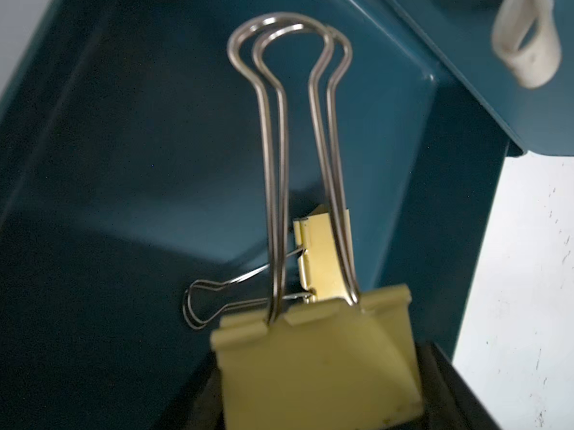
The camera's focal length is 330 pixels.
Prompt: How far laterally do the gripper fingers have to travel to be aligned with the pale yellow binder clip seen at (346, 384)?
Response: 0.5 centimetres to the right

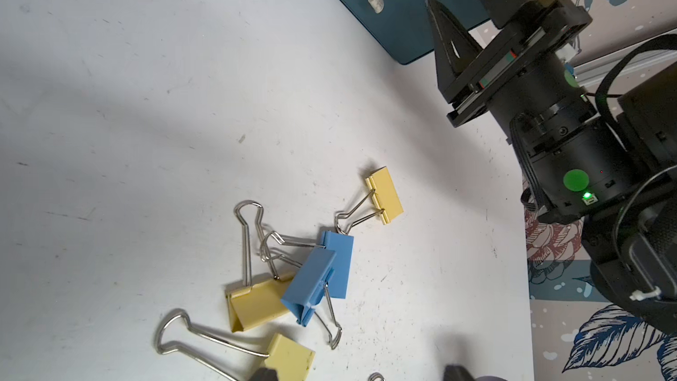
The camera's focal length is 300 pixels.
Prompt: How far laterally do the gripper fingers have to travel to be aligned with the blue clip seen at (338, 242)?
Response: 2.0 centimetres to the left

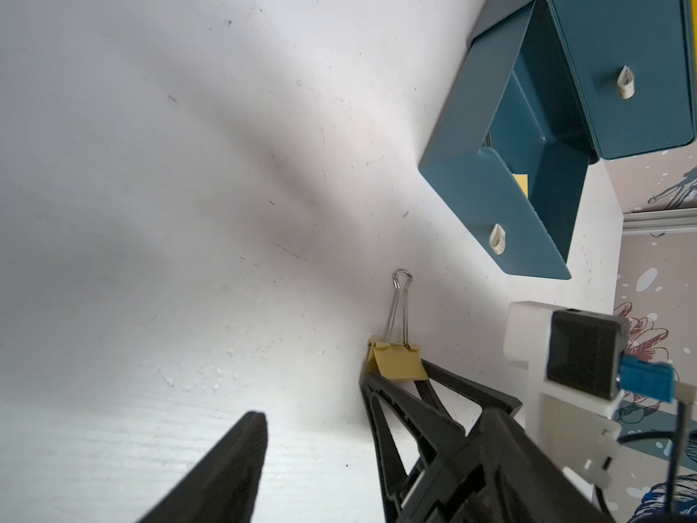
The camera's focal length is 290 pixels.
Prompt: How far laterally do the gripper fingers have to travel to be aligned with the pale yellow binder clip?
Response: 1.4 centimetres to the right

